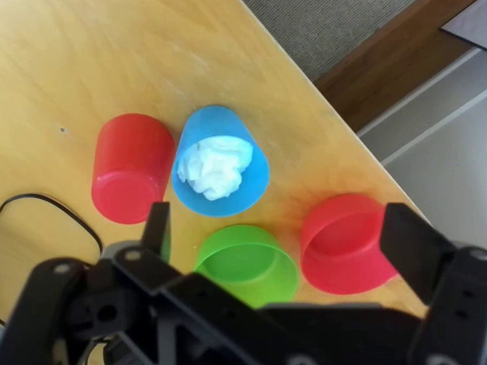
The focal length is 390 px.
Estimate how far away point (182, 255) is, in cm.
46.0
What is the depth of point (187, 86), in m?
0.352
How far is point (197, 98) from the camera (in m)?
0.359
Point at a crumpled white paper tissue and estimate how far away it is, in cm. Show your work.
Position in the image: (215, 168)
Edge pixels: (200, 193), (227, 136)
Size in the image = √((227 - 200)² + (193 - 136)²) = 63 px
True size ≈ 4.7 cm
Distance from the camera = focal length × true size / size in the image = 390 × 4.7 / 63 = 29.1 cm
